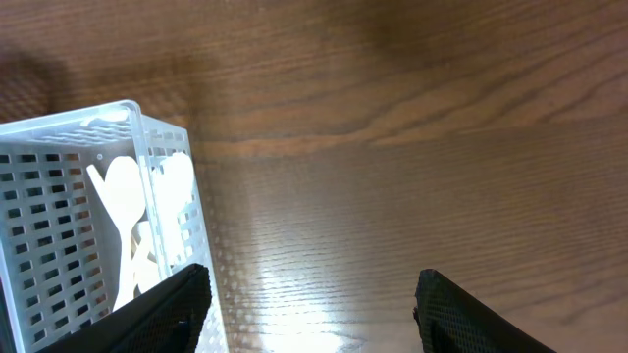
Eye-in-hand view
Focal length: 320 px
Question: Shifting the gripper to the camera's right: is that moving closer to the white utensil at (121,189)?
Answer: no

Question: After the wrist spins the camera 180 degrees about its viewing axis, where does the white utensil at (121,189) appear, right or left?
Answer: right

